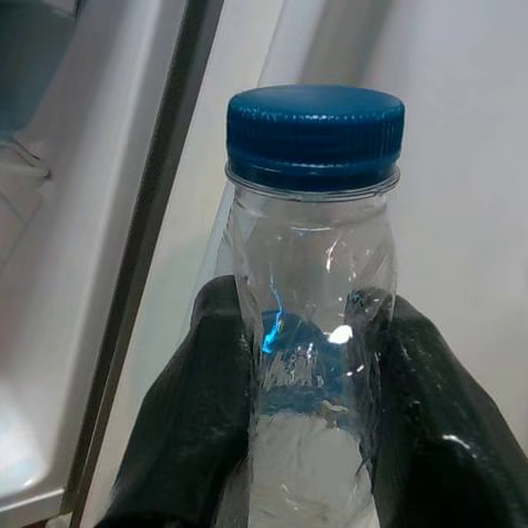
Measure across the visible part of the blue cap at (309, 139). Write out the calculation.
Actual span ≈ 2.8 cm
Opposite edges: (226, 139), (402, 139)
Span in the image = 402 - 226 = 176 px
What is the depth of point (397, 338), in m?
0.073
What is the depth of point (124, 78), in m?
0.229
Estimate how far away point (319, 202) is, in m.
0.072
